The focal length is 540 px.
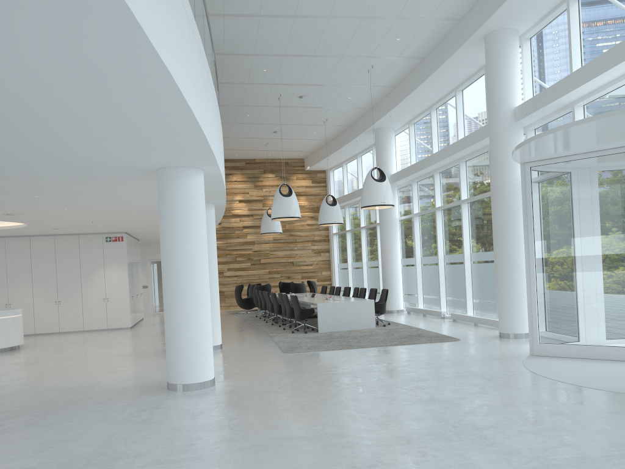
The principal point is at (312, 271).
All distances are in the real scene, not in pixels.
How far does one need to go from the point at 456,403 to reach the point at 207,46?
5552mm

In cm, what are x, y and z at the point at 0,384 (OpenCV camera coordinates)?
(-503, 181, 872)

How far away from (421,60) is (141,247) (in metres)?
14.6

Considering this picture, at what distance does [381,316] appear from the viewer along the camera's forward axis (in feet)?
56.4

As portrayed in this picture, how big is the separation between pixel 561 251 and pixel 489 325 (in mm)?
4460

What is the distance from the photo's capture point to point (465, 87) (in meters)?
13.9

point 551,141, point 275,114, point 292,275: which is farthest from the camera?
point 292,275

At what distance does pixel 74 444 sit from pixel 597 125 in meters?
6.79

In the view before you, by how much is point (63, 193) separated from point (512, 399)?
7.76 m

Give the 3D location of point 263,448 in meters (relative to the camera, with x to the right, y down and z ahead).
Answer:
(-0.44, 1.59, 4.87)

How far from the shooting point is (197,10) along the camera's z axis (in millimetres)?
6200

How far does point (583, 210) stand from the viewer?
8246mm

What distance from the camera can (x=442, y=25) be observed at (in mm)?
11714

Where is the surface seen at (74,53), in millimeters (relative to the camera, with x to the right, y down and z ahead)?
(-1581, -1453, 3599)

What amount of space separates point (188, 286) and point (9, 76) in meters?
3.92

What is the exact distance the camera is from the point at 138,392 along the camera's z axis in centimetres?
755

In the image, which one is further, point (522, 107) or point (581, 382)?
point (522, 107)

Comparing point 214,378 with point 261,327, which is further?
point 261,327

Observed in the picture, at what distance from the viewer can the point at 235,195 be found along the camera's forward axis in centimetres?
2417

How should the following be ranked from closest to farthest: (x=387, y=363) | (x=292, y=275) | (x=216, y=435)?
(x=216, y=435)
(x=387, y=363)
(x=292, y=275)

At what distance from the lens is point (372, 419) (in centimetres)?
562

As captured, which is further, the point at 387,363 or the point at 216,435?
the point at 387,363

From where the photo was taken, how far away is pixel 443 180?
51.0 ft
